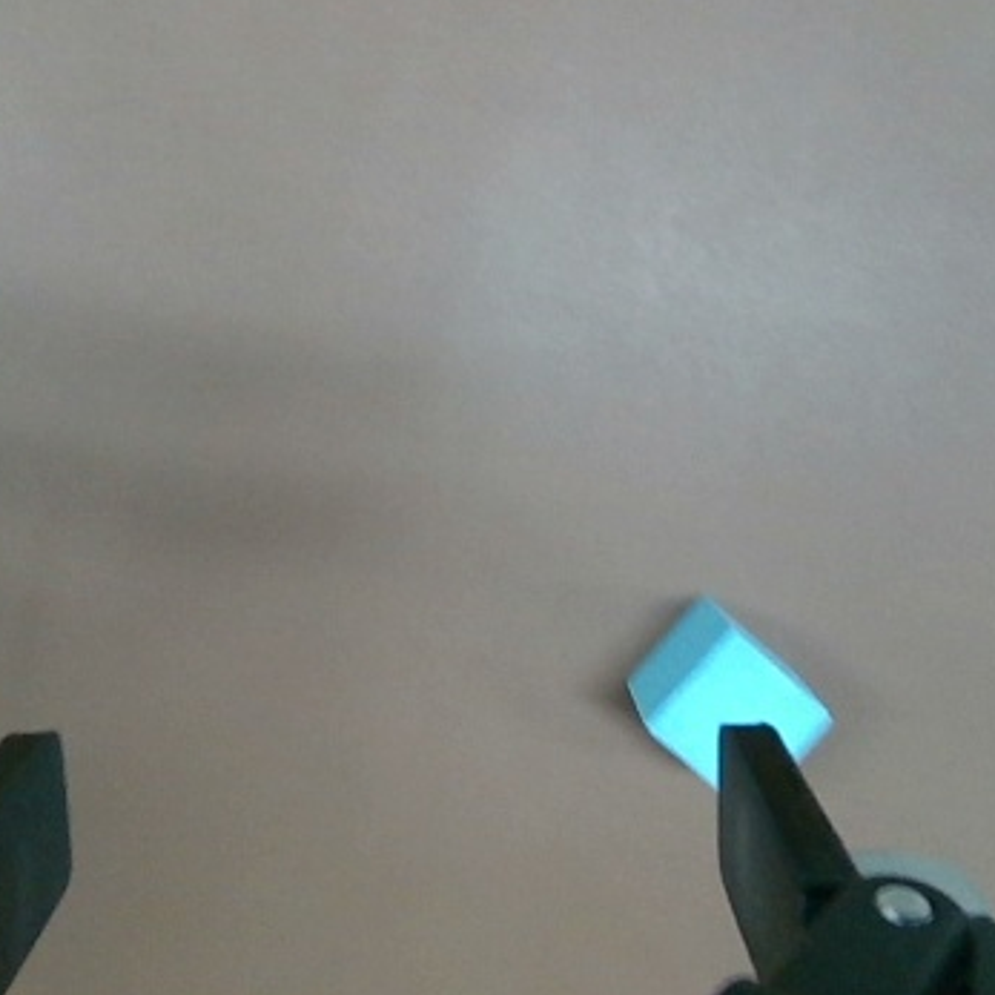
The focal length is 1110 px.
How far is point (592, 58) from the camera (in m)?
0.531
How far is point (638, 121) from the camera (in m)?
0.532
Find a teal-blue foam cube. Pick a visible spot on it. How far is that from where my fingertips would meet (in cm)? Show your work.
Where the fingertips would meet: pixel (395, 741), depth ~ 16.4 cm
Teal-blue foam cube: pixel (706, 678), depth ~ 48.5 cm
Ahead = object depth - fingertip depth = 48.5 - 16.4 = 32.1 cm
Right of the fingertips ~ 11.5 cm
Down from the fingertips ~ 9.0 cm
Distance = sqrt(ahead**2 + right**2 + down**2) = sqrt(32.1**2 + 11.5**2 + 9.0**2) = 35.3 cm
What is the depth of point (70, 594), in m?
0.538
